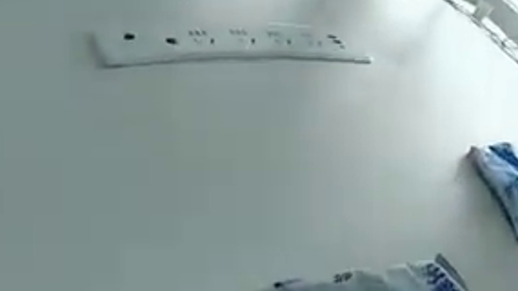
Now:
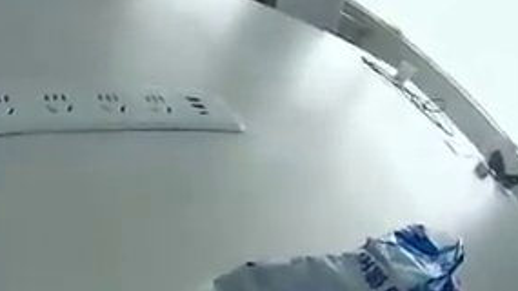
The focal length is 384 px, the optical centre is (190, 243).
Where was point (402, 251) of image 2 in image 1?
[494, 160]
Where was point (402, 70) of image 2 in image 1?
[479, 7]
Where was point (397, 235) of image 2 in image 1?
[489, 149]
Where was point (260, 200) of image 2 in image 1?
[393, 114]
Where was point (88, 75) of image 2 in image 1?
[248, 17]
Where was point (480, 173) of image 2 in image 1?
out of view
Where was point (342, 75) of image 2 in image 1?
[429, 14]
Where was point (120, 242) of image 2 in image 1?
[317, 135]
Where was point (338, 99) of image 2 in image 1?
[430, 37]
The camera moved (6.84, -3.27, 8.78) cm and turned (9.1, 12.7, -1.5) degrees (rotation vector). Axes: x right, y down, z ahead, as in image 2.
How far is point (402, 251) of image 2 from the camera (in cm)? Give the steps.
Same point in image 1: (494, 160)
Lens distortion: too large to triangulate
Depth by eye ≈ 29.1 cm
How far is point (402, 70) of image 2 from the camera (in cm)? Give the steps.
Same point in image 1: (479, 7)
Lens distortion: too large to triangulate
Depth by eye ≈ 124.9 cm
